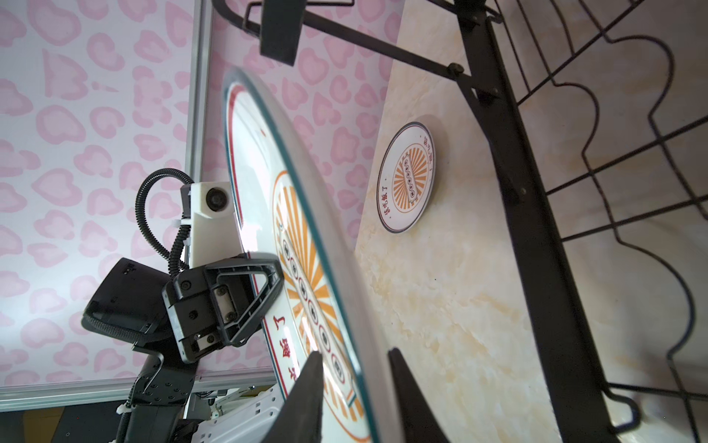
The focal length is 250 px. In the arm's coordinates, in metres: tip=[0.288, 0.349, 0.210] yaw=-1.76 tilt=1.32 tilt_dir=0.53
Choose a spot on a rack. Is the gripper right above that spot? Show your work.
Rack: at (579, 385)
Going straight down, the gripper lands at: (640, 348)
Gap right in the picture ~ -0.015 m
Gap up in the picture ~ -0.019 m
Picture right, in the arm's axes = (cos(yaw), sin(yaw)) = (cos(-1.76), sin(-1.76)) = (-0.188, -0.982)
Picture up, in the arm's axes = (-sin(yaw), cos(yaw)) = (0.982, -0.188)
Move = gap right * picture right + gap up * picture up = -0.015 * (-0.188, -0.982) + (-0.019) * (0.982, -0.188) = (-0.016, 0.018) m
Target = tip + move = (0.288, 0.349) + (-0.016, 0.018) = (0.272, 0.367) m
Distance to move = sqrt((-0.016)**2 + 0.018**2) = 0.024 m
Lined up (within 0.02 m)? 0.024 >= 0.02, so no
